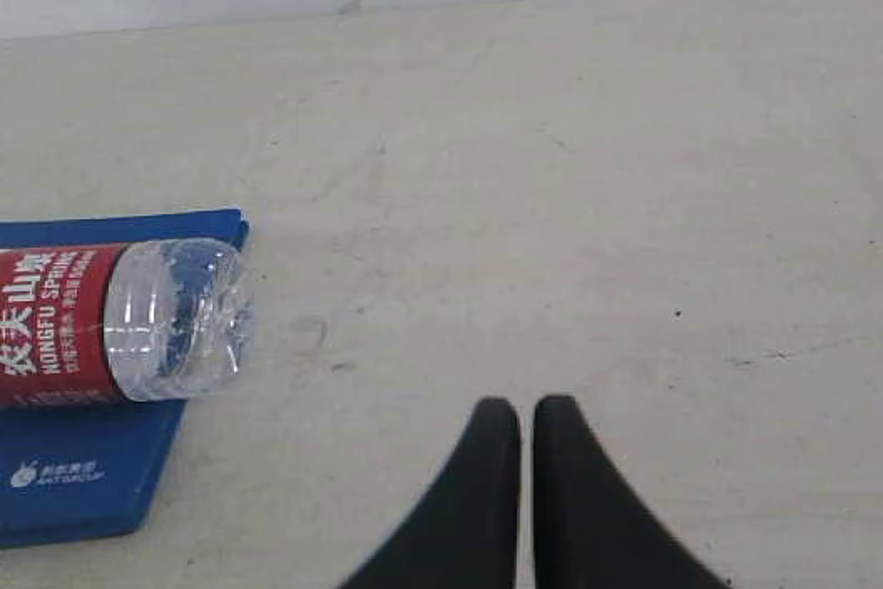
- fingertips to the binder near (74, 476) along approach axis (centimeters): 16.5
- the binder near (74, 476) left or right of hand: left
